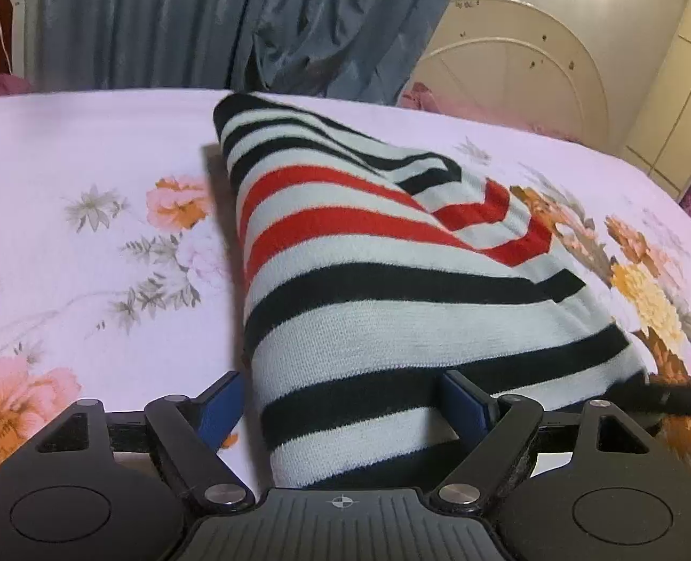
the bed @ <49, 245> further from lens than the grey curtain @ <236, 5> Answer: No.
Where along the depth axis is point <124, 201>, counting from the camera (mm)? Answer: 242 millimetres.
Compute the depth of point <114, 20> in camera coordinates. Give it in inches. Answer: 37.8 inches.
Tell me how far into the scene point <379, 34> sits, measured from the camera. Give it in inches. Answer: 48.3 inches.
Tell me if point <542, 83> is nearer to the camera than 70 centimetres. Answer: No.
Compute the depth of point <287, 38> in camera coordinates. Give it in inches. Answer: 47.0 inches.
